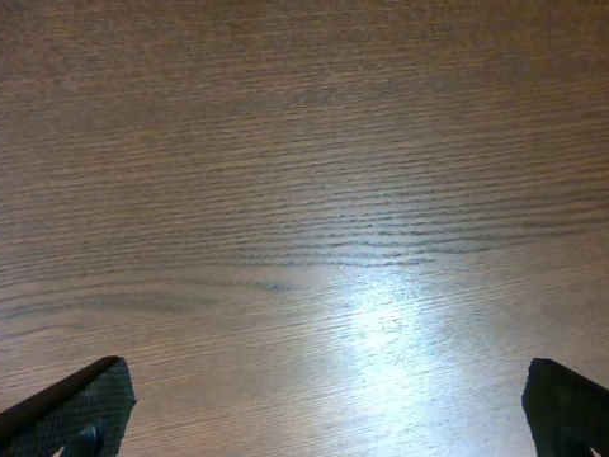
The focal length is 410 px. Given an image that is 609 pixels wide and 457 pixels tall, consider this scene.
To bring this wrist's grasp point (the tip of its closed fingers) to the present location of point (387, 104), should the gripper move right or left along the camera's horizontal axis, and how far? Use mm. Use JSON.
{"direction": "right", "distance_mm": 32}

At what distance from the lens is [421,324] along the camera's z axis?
0.23 m

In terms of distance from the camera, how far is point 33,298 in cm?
18.6

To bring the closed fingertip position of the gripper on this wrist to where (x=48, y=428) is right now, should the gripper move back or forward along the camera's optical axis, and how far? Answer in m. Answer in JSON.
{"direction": "back", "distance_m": 0.024}

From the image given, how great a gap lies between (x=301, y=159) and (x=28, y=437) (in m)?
0.14

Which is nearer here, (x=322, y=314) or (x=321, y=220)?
(x=321, y=220)

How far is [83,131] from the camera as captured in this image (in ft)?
0.53

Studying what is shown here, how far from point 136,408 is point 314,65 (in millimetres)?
191

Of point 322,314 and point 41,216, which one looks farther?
point 322,314

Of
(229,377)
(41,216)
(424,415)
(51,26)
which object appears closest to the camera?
(51,26)

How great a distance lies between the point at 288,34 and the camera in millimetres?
160

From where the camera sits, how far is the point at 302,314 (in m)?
0.21

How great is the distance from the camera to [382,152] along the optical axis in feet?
0.61

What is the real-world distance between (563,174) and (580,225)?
0.04 m

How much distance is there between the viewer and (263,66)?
0.16 m

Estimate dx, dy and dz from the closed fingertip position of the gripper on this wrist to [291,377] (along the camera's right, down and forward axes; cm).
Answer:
(-1.1, 4.8, 13.2)

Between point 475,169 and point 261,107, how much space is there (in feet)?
0.35

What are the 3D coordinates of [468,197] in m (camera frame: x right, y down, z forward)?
(0.082, -0.015, 0.201)

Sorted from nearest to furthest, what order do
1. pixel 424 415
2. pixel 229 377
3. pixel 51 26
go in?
1. pixel 51 26
2. pixel 229 377
3. pixel 424 415

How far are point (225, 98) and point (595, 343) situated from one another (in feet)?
0.89

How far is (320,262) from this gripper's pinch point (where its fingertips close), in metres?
0.11

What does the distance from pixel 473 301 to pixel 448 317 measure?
17 mm

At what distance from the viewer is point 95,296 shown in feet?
0.62

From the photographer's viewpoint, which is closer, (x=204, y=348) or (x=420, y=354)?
(x=204, y=348)

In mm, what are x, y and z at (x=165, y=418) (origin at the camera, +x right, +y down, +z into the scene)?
(-74, 102, 224)

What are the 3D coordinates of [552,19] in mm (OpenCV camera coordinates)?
(109, -91, 173)

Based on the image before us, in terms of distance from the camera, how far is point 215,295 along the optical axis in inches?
7.87
